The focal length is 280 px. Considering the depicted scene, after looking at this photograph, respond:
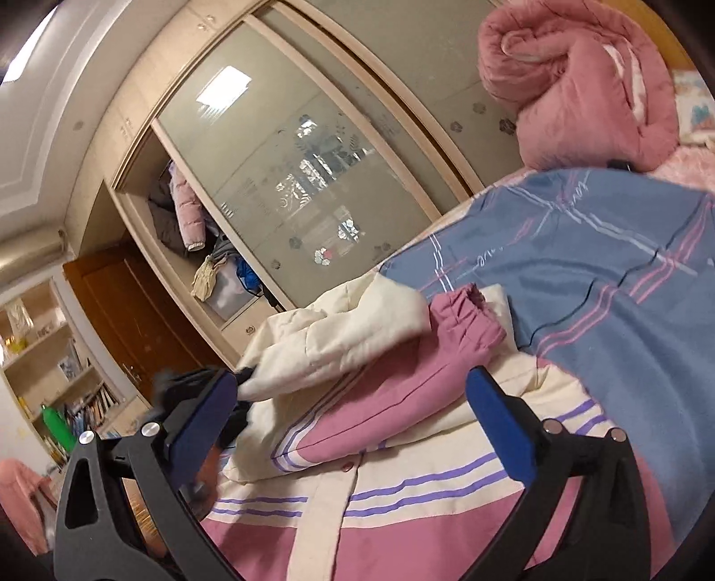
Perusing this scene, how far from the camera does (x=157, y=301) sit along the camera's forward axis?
79.38 inches

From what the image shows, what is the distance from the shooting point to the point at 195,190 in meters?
1.152

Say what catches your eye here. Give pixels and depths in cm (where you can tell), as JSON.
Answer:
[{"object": "jacket", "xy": [401, 482], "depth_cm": 19.2}, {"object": "blue bedsheet", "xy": [603, 276]}, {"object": "hood", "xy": [340, 330], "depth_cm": 28.1}, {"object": "rolled pink quilt", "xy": [580, 85]}, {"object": "pink sleeve", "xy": [401, 385], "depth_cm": 24.2}, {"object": "wardrobe", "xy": [291, 170], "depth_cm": 107.7}]

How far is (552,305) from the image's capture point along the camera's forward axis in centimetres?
26.3

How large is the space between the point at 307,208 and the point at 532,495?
46.78 inches

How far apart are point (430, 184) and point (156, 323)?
2279 mm

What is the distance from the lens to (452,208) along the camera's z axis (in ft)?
3.497

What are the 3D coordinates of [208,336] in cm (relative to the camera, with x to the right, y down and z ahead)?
(-84.8, 26.1, 143.7)

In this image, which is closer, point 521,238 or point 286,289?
point 521,238

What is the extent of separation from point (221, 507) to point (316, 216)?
1076mm

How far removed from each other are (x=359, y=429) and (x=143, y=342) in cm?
223.7

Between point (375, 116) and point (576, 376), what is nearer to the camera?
point (576, 376)

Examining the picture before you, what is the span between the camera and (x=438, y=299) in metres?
0.290

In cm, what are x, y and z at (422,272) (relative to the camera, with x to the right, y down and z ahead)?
(16.8, -4.6, 65.7)

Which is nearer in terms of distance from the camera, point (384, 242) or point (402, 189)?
point (402, 189)

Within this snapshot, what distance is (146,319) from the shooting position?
182.3 centimetres

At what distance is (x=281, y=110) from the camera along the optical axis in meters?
0.976

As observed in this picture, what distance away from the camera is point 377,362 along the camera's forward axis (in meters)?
0.298
